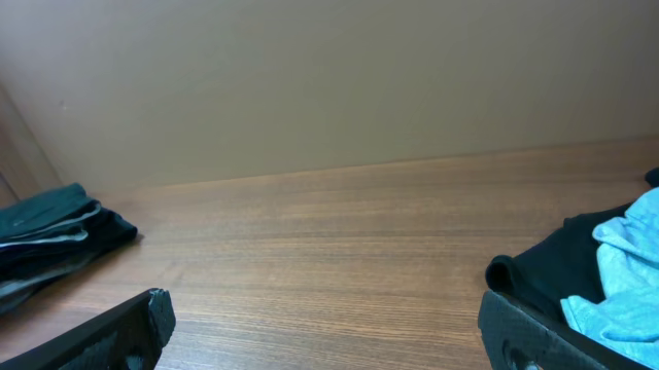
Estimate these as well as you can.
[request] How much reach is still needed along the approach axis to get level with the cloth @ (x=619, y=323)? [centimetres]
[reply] 10.9 cm more.
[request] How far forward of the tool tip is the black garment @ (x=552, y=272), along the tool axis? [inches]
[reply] That'd be 6.6 in.
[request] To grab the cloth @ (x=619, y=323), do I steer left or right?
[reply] For the cloth @ (x=619, y=323), it's right.
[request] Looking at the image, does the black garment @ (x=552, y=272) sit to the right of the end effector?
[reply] yes
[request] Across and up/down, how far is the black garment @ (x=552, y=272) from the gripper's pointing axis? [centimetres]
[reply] Move the gripper 20.3 cm right and 12.7 cm down.
